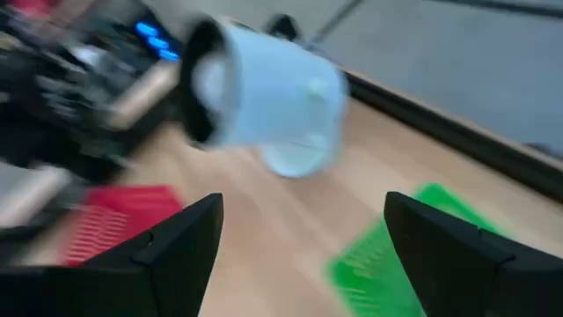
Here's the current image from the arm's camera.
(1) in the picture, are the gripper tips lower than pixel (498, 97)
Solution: Yes.
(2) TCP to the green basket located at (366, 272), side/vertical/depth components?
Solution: Relative to the jaws and in their own frame, the green basket is 6.3 cm to the right, 12.3 cm down and 9.8 cm forward.
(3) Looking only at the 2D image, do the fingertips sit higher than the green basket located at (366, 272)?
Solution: Yes.
